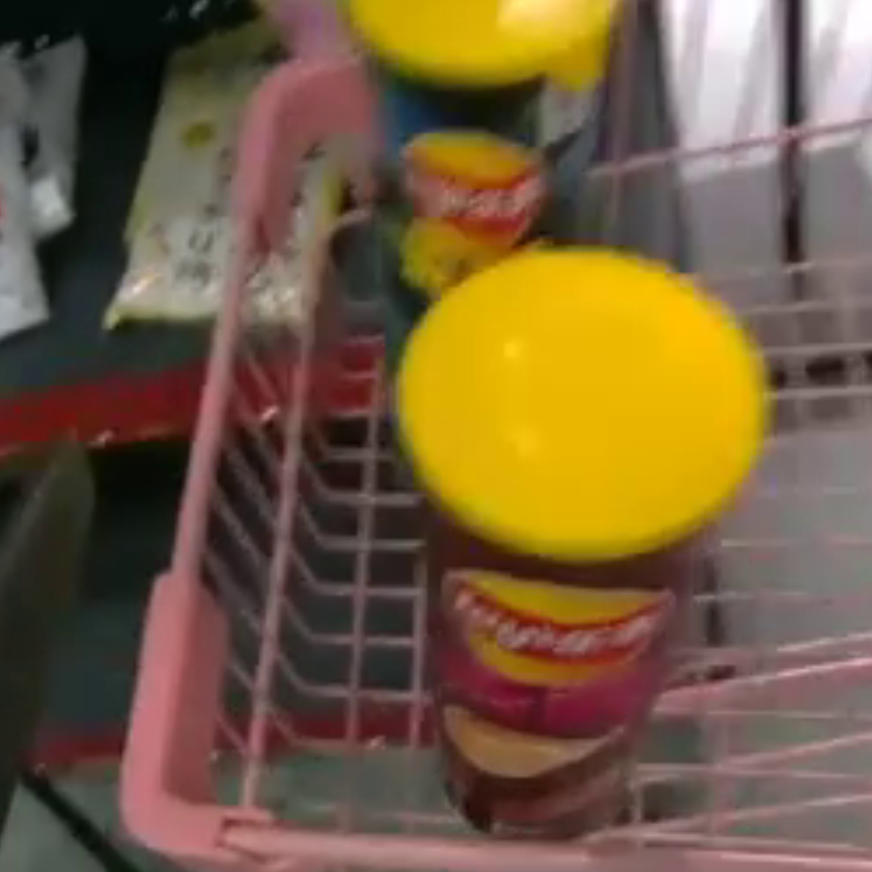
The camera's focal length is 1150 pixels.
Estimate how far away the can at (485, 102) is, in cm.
30.2
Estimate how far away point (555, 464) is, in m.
0.208
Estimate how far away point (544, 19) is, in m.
0.283
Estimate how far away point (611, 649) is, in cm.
24.3
